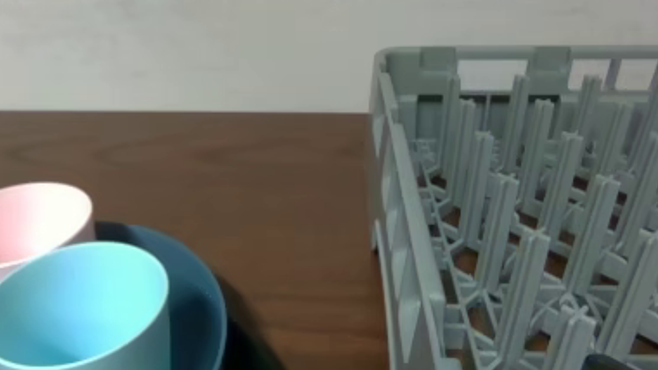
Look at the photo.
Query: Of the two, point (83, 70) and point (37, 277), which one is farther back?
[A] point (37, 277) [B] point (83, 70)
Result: B
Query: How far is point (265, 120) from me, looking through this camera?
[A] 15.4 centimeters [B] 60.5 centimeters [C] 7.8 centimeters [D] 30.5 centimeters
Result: B
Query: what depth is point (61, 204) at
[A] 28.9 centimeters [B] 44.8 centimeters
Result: A
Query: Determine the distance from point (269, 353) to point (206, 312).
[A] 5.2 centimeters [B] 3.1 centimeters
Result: A
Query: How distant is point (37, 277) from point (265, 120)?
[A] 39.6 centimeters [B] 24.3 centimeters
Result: A
